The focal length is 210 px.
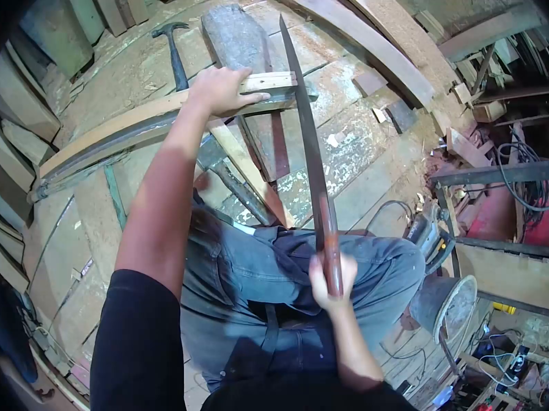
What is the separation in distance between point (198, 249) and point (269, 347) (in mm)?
224

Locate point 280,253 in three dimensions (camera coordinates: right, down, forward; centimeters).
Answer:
(1.3, 10.1, 43.8)

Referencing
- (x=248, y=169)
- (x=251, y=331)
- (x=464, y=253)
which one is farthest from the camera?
(x=464, y=253)

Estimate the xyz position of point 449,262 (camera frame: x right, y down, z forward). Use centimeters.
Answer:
(71.5, 23.3, 62.1)

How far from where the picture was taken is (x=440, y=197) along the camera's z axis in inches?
23.63

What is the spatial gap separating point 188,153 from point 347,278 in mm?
280

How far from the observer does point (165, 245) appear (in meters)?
0.19

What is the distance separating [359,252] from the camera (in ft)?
1.40

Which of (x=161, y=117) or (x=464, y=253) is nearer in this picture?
(x=161, y=117)

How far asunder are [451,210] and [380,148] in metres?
0.38

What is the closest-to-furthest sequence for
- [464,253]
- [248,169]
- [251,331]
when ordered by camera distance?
[251,331], [248,169], [464,253]

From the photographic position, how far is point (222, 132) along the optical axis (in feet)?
1.56

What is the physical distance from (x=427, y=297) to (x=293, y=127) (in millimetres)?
703

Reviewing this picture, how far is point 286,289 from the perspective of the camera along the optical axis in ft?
1.38

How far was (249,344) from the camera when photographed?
32.8 cm

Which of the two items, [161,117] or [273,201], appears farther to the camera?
[273,201]

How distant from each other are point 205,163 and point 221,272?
270 mm

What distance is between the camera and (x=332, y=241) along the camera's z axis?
0.29 m

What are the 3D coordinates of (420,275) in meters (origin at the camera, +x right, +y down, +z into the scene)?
(0.331, 0.159, 0.376)

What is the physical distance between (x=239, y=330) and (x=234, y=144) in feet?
1.32

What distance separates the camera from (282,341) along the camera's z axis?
0.34 meters

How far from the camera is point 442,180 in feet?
1.82
